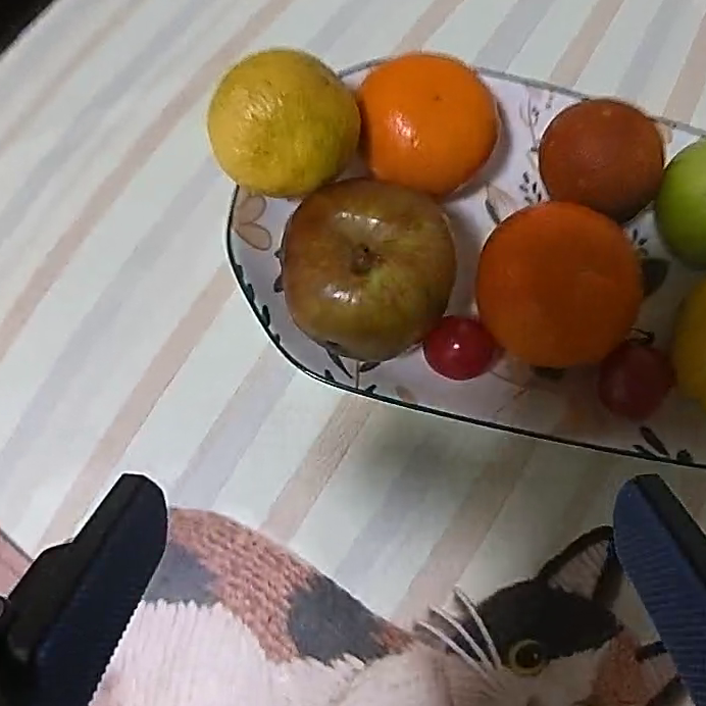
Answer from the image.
Q: Toward the dark red fruit near (600, 156), how far does the yellow citrus near (284, 122) need to go in each camera direction: left/right, up/down, forward/back? (Unit: inches)
A: right by 4.6in, then down by 0.2in, then forward by 0.9in
Q: Find the brownish apple in the image. Is the dark red fruit near (600, 156) to the right or left of it?
A: right
Q: Is the yellow citrus less than 1in wide? True or false?
A: false
